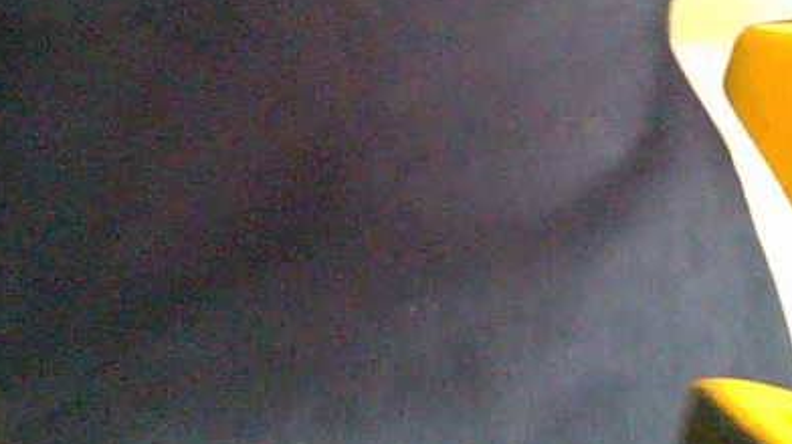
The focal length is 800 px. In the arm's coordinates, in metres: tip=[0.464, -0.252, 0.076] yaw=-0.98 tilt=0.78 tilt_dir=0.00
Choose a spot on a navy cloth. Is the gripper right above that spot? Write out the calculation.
Navy cloth: pixel (239, 105)
Spot straight below the gripper: (218, 371)
Gap right in the picture ~ 0.002 m
Gap up in the picture ~ 0.044 m
Picture right, in the arm's axes = (cos(yaw), sin(yaw)) = (cos(-0.98), sin(-0.98)) = (0.557, -0.830)
Picture up, in the arm's axes = (-sin(yaw), cos(yaw)) = (0.830, 0.557)
Move = gap right * picture right + gap up * picture up = 0.002 * (0.557, -0.830) + 0.044 * (0.830, 0.557) = (0.038, 0.023) m
Goal = tip + move = (0.464, -0.252) + (0.038, 0.023) = (0.502, -0.229) m
Distance to move = sqrt(0.038**2 + 0.023**2) = 0.044 m
Lined up (within 0.02 m)? 0.044 >= 0.02, so no
